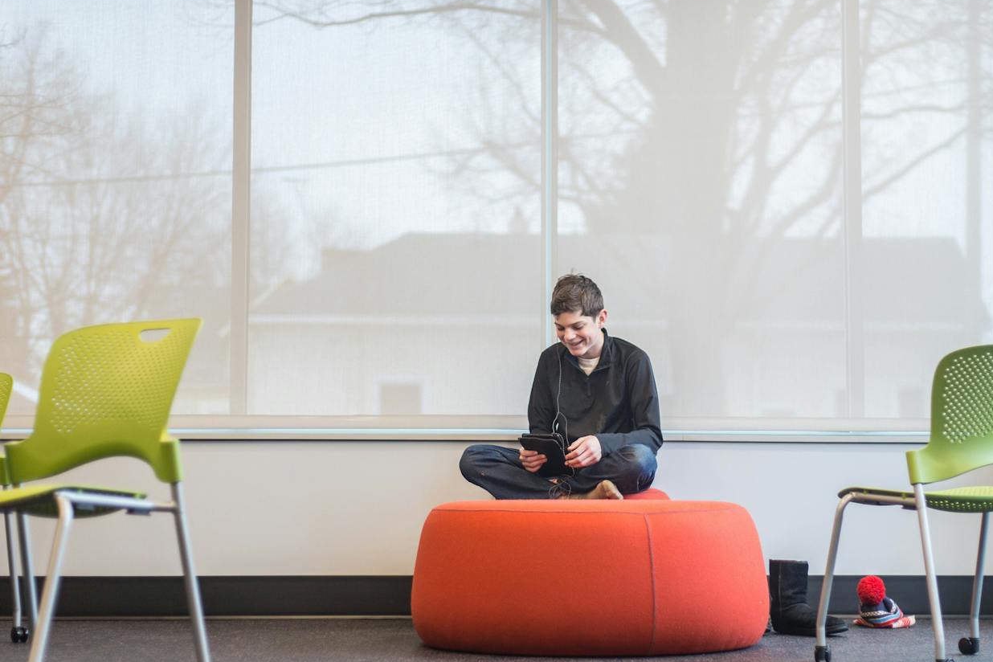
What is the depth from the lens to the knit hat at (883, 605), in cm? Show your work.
Edges: (853, 620), (915, 620)
True size across the line of sight ≈ 23.1 cm
Size in the image = 915 - 853 = 62 px
Focal length ≈ 1080 px
Distance from the camera = focal length · true size / size in the image = 1080 · 23.1 / 62 = 402.4 cm
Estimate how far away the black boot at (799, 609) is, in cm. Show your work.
Edges: (770, 624), (847, 624)
True size across the line of sight ≈ 28.0 cm
Size in the image = 847 - 770 = 77 px
Distance from the camera = focal length · true size / size in the image = 1080 · 28.0 / 77 = 392.7 cm
